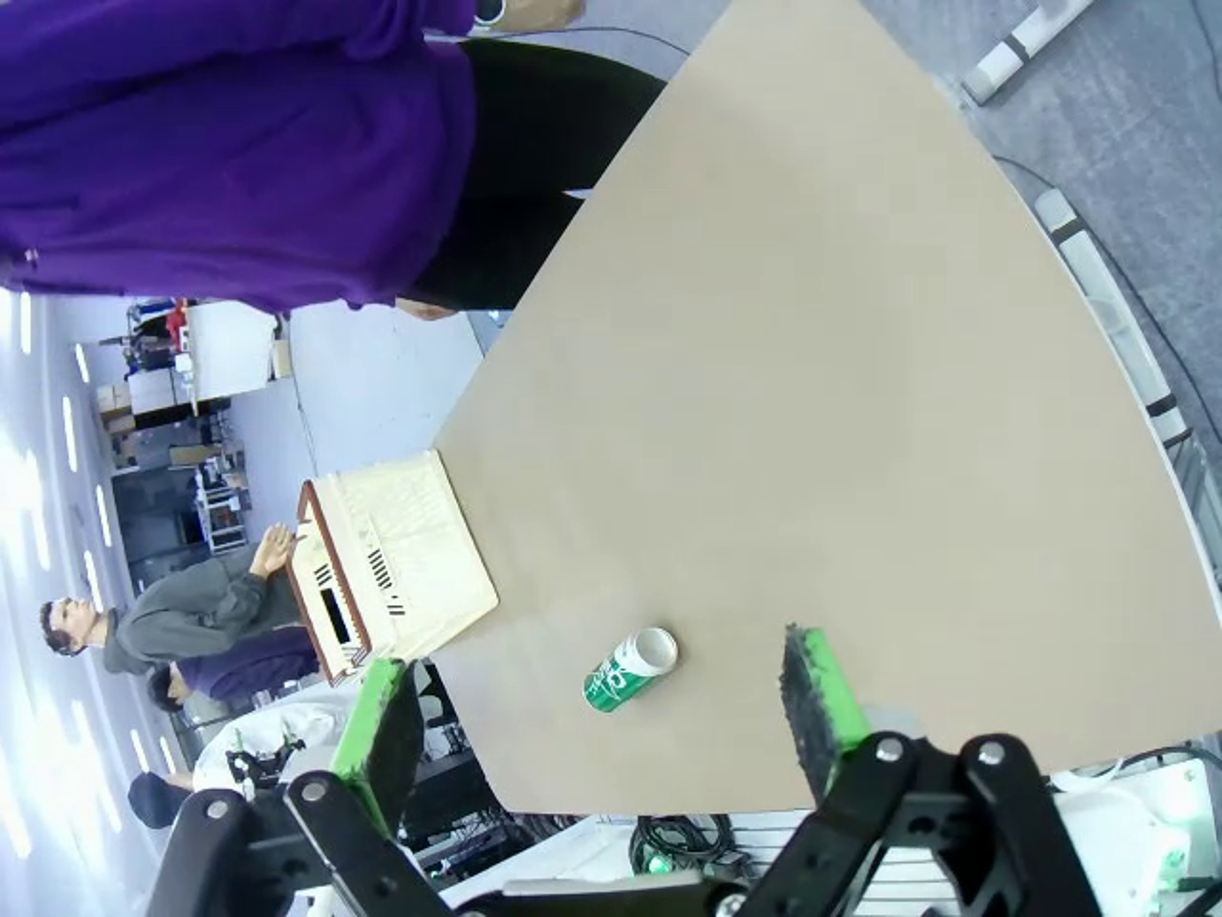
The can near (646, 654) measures 4.7 centimeters across.
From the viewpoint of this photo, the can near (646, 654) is 66.9 centimeters away.
